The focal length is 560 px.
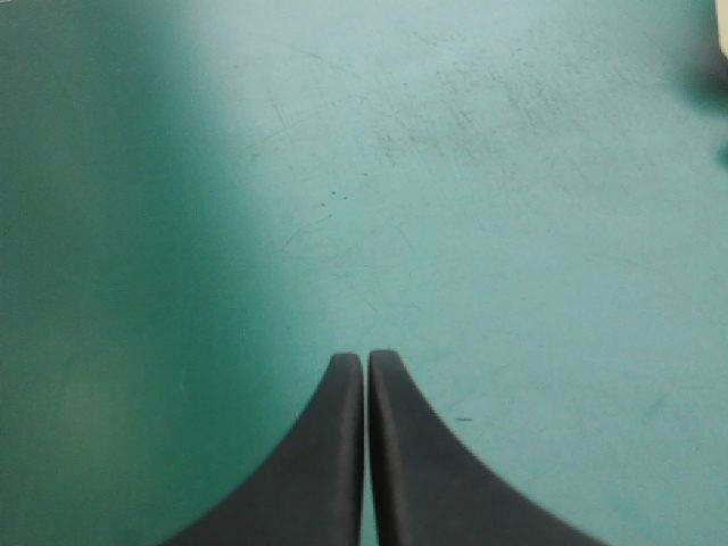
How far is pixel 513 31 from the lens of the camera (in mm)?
535

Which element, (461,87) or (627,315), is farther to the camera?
(461,87)

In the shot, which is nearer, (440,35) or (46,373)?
(46,373)

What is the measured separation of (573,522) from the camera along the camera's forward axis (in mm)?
271

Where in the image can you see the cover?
[724, 25]

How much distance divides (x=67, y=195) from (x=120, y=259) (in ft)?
0.291

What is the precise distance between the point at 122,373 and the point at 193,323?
0.049 meters

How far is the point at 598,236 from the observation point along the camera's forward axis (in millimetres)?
376

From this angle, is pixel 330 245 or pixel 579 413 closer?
pixel 579 413

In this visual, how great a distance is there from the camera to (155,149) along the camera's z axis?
18.30 inches

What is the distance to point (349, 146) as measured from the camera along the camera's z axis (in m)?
0.451

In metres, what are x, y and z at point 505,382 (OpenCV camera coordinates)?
(0.082, 0.077, 0.317)

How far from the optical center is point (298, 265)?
379 mm

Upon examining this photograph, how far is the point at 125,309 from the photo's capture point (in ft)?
1.201

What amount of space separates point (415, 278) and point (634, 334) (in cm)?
13.2

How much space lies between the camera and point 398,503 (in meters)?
0.067

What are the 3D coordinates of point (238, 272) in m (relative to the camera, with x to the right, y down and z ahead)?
(-0.082, 0.018, 0.379)

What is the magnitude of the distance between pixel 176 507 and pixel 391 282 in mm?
175
